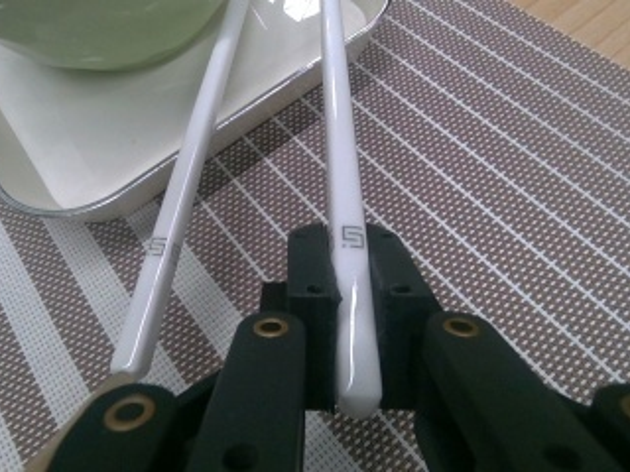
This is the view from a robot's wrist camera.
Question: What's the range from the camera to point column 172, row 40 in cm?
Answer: 14.7 centimeters

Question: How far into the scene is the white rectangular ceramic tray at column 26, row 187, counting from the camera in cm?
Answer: 13.3 centimeters

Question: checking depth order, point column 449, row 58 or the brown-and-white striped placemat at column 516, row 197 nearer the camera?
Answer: the brown-and-white striped placemat at column 516, row 197

